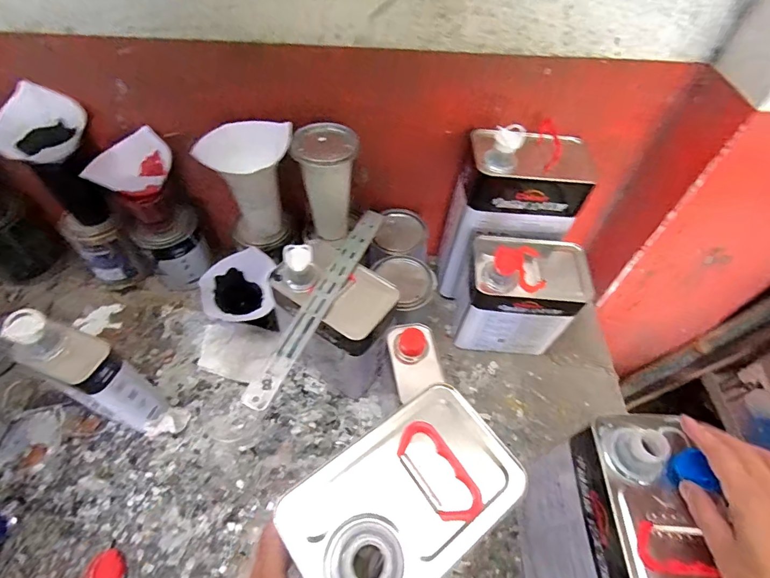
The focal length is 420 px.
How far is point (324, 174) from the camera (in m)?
0.618
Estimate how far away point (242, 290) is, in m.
0.639
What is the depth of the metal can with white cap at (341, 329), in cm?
62.8
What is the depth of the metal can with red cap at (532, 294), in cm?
68.3
